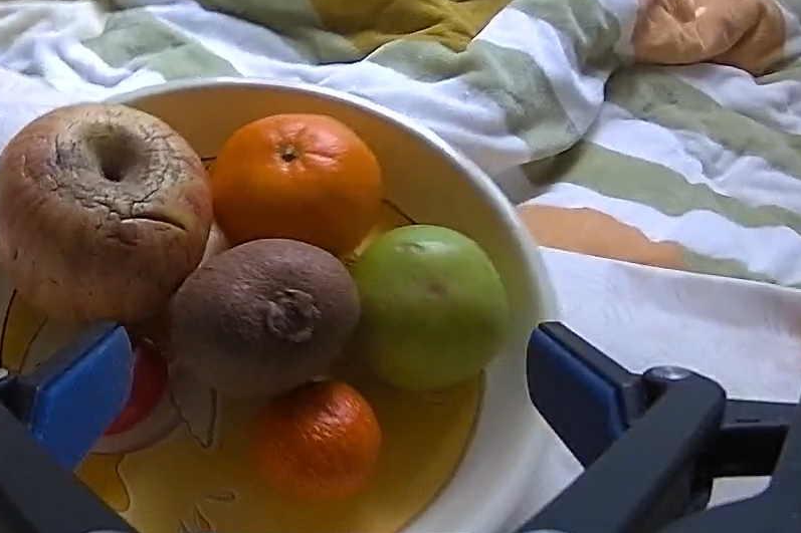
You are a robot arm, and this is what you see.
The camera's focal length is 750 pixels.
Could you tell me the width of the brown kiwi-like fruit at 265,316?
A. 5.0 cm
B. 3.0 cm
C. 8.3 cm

A

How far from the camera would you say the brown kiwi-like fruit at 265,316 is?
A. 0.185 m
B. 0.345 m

A

